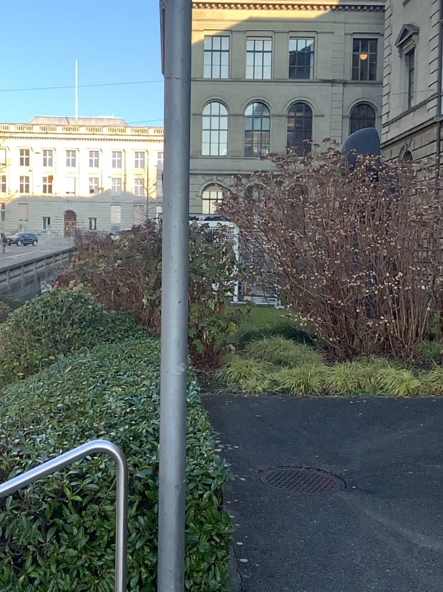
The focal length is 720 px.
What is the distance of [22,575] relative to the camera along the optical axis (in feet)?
11.2

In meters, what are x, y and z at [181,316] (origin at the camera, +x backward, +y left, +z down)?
(-3.01, 0.17, 0.08)

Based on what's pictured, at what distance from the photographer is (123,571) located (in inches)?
134

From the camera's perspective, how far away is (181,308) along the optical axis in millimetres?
3013

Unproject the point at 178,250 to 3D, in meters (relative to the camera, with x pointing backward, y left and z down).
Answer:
(-2.96, 0.18, -0.18)

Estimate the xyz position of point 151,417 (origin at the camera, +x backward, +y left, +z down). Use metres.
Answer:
(-4.39, 0.42, 0.73)

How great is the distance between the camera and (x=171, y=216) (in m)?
2.98

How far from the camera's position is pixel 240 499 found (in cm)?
496

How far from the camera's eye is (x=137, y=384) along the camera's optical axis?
197 inches

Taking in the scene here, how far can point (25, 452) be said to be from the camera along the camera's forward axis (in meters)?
4.03

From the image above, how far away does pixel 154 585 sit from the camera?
3.15 metres

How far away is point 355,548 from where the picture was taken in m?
4.16
